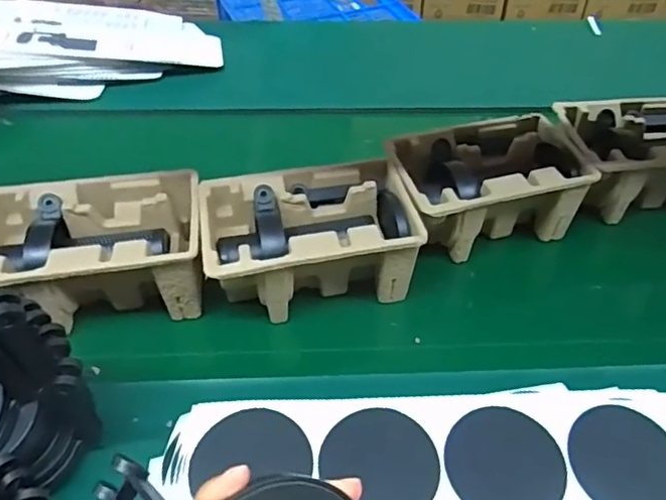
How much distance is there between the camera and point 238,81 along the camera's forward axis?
1.035m

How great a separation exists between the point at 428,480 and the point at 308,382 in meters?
0.172

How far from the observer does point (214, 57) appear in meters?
1.070

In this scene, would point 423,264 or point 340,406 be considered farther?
point 423,264

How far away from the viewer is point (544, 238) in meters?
0.723

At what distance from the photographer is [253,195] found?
639 millimetres

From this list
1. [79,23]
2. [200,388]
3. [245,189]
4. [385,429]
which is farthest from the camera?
[79,23]

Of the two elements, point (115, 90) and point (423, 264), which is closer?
point (423, 264)

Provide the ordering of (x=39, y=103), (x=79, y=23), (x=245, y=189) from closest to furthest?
(x=245, y=189) → (x=39, y=103) → (x=79, y=23)

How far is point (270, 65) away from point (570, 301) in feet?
2.297

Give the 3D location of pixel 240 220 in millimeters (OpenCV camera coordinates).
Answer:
(-106, -34, 656)

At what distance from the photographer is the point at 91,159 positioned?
40.68 inches

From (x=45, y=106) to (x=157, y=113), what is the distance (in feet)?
0.572

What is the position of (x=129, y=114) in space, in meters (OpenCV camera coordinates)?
(-0.352, -0.235, 1.001)

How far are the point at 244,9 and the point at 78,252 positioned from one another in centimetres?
117.6

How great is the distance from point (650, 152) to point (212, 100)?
2.334 ft

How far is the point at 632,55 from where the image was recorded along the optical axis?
1105mm

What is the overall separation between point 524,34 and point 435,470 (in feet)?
3.358

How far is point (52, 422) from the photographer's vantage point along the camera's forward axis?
1.575 ft

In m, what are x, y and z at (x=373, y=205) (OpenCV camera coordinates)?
(0.046, -0.051, 0.648)

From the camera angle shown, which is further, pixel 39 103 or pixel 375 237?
pixel 39 103

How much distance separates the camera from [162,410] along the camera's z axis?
55.5 centimetres

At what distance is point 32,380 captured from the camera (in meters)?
0.450
